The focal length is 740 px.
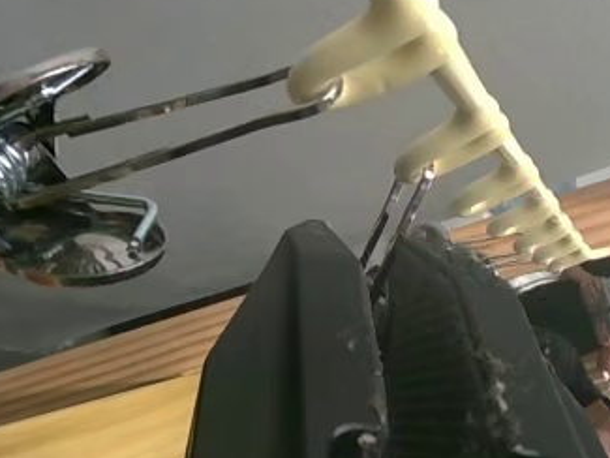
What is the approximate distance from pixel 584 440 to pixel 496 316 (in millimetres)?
15

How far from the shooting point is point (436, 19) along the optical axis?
0.368ft

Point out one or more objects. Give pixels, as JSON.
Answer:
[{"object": "metal clip", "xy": [4, 175]}]

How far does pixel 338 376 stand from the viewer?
0.219 ft

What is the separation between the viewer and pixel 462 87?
0.132 m

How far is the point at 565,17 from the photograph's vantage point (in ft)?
1.707

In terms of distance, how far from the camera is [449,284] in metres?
0.078

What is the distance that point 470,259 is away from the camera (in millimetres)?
86

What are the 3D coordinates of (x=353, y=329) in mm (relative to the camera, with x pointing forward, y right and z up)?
(72, 5, -10)

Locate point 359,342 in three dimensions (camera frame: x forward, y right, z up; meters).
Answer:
(0.071, 0.005, -0.011)

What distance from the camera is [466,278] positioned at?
0.080 m

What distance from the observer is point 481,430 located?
0.209ft
